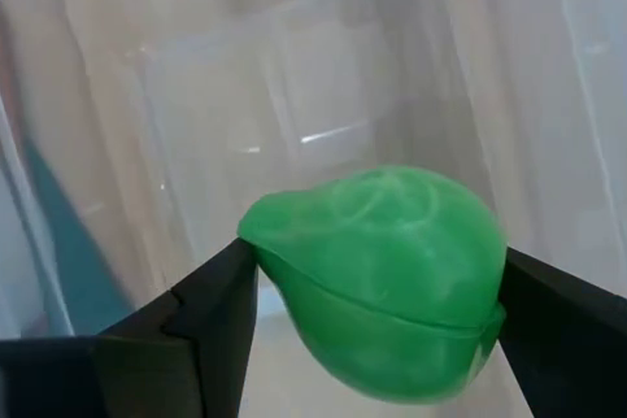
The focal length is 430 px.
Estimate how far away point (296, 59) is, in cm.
15.8
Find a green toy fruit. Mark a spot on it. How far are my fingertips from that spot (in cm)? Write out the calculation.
Where the fingertips would meet: pixel (370, 260), depth ≈ 10.9 cm
Green toy fruit: pixel (379, 243), depth ≈ 7.8 cm
Ahead = object depth - fingertip depth = 7.8 - 10.9 = -3.1 cm
Right of the fingertips ≈ -0.1 cm
Down from the fingertips ≈ -0.8 cm
Distance = sqrt(ahead^2 + right^2 + down^2) = sqrt((-3.1)^2 + (-0.1)^2 + (-0.8)^2) = 3.2 cm
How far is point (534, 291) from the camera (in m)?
0.087
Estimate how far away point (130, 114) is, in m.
0.176
